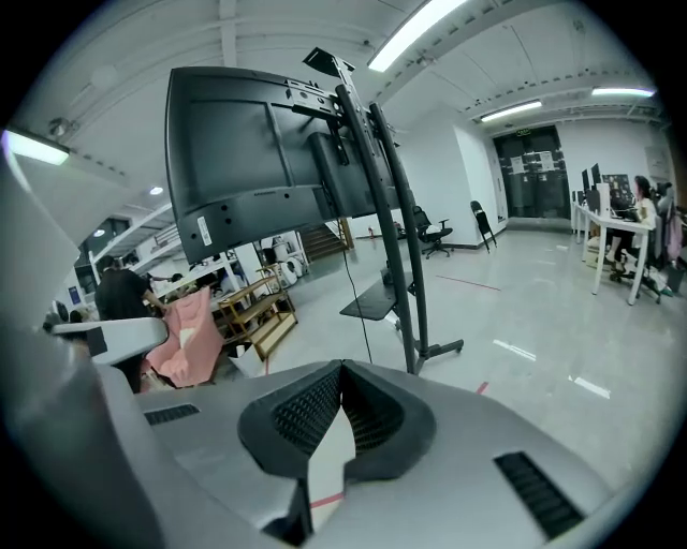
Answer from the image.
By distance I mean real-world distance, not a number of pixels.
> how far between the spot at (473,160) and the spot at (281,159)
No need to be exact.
~3.9 metres.
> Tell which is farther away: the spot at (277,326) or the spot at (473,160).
The spot at (473,160).
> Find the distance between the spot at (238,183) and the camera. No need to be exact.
~0.3 metres.
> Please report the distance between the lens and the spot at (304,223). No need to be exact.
~0.4 metres.
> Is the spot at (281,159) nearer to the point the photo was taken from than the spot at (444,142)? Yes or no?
Yes.
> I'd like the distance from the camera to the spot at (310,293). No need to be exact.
~2.6 metres.
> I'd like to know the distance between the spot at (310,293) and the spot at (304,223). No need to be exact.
~2.2 metres.
